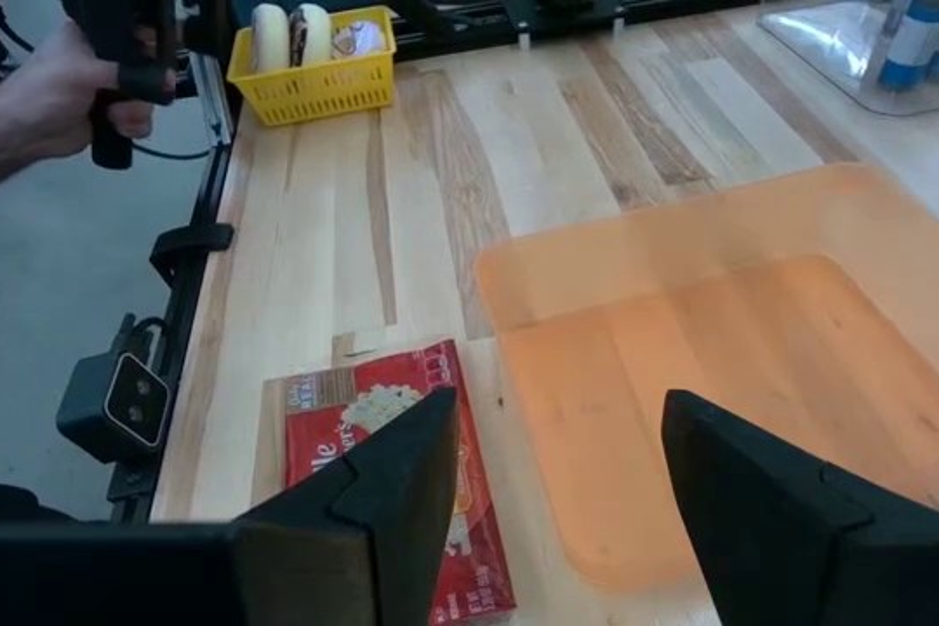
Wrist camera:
The side-to-side move that centers the gripper on the bin at (771, 383) is 5.6in to the right.
For the tool tip to get to the packet at (479, 557), move it 1.0in to the left, 5.6in down and 4.3in forward.
From the viewpoint of this photo, the bin at (771, 383) is 12.9in away.
